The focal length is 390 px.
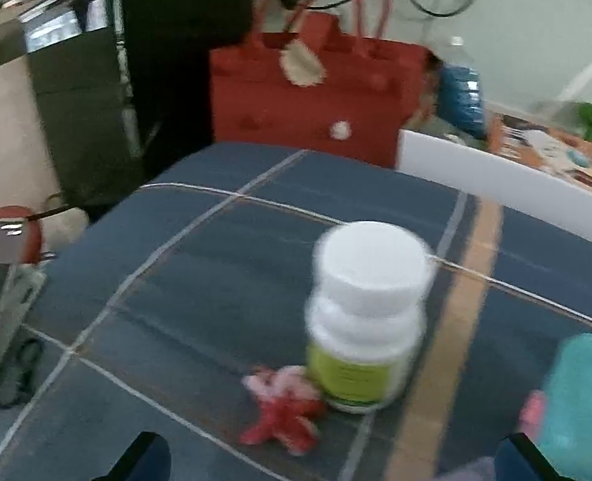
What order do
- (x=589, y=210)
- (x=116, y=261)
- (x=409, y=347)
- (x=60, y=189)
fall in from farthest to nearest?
(x=60, y=189), (x=589, y=210), (x=116, y=261), (x=409, y=347)

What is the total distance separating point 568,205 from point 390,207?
0.231 m

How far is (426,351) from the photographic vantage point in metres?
0.239

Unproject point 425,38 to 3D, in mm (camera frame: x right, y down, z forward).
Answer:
(226, -394, 635)

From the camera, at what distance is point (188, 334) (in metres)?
0.251

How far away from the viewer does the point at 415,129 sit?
0.495 meters

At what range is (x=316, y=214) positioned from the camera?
0.361 metres

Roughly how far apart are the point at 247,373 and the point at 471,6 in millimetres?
705

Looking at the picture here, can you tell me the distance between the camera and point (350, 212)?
1.198 feet

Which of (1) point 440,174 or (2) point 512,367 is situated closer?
(2) point 512,367

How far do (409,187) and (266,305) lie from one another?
22.7 centimetres

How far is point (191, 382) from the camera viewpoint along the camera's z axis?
8.77 inches

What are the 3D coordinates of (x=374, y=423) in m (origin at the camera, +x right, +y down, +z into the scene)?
(0.044, 0.103, 0.200)

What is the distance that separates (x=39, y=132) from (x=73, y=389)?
714 mm

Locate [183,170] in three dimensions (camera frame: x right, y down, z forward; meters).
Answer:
(-0.134, -0.087, 0.452)

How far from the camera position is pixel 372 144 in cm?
50.0

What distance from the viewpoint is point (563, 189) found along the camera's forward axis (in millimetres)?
383

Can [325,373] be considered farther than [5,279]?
No

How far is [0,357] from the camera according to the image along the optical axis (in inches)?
9.20

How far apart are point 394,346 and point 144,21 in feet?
1.726

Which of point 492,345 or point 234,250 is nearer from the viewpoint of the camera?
point 492,345

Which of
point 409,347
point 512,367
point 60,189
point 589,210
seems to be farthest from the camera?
point 60,189

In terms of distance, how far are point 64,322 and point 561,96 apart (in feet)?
2.634
